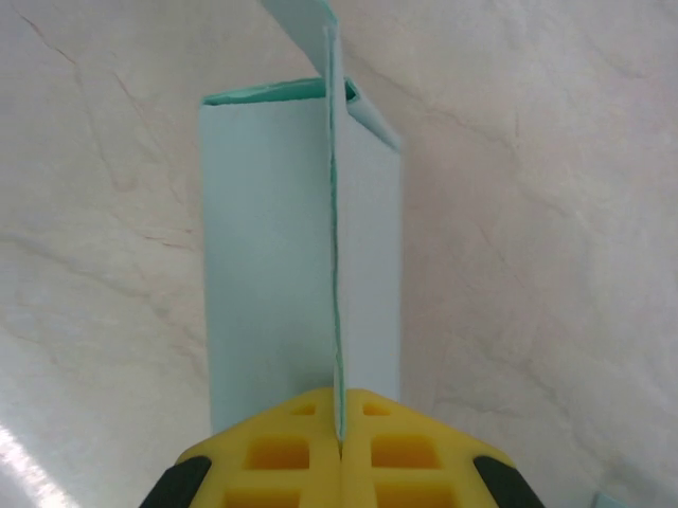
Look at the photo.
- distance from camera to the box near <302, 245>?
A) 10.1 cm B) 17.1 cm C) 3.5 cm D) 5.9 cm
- A) 10.1 cm
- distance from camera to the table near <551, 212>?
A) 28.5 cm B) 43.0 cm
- A) 28.5 cm
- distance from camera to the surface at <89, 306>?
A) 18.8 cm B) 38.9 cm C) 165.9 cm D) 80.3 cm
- A) 18.8 cm
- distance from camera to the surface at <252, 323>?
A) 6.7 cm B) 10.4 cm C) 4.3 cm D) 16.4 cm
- B) 10.4 cm
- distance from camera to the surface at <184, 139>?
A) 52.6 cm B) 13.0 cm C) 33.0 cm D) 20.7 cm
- D) 20.7 cm
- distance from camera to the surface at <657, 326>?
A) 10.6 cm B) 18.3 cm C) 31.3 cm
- C) 31.3 cm
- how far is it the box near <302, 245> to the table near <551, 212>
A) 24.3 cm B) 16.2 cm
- A) 24.3 cm
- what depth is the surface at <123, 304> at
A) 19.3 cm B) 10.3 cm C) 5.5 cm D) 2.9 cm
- A) 19.3 cm
